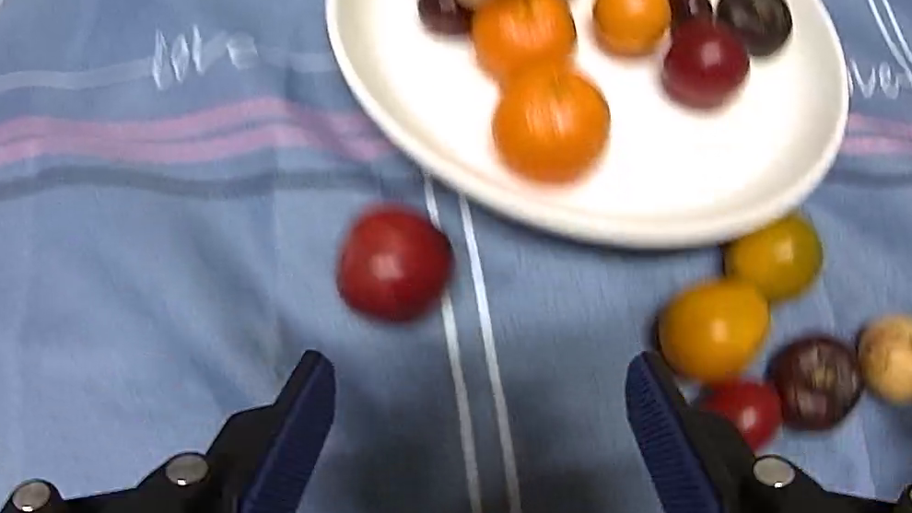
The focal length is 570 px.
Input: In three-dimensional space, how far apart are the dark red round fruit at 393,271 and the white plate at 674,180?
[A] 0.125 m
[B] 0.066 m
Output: [A]
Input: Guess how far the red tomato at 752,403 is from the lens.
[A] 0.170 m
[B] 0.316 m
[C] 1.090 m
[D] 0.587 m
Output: [A]
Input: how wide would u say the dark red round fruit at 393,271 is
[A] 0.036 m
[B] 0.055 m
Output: [A]
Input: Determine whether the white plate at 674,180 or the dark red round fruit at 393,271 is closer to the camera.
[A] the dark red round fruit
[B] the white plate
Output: [A]
